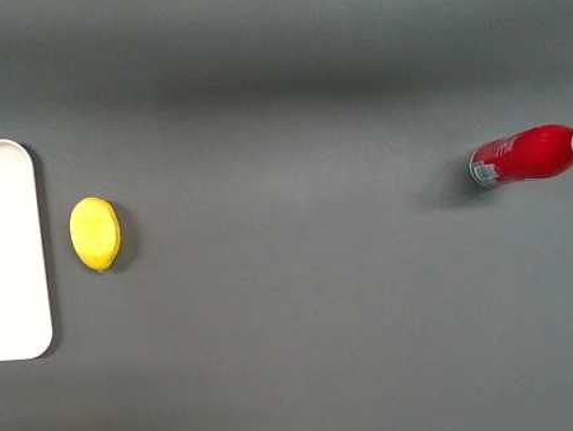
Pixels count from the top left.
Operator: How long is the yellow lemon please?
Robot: About 8.3 centimeters
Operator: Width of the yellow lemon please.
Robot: About 5.7 centimeters
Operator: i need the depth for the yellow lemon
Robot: About 56.3 centimeters
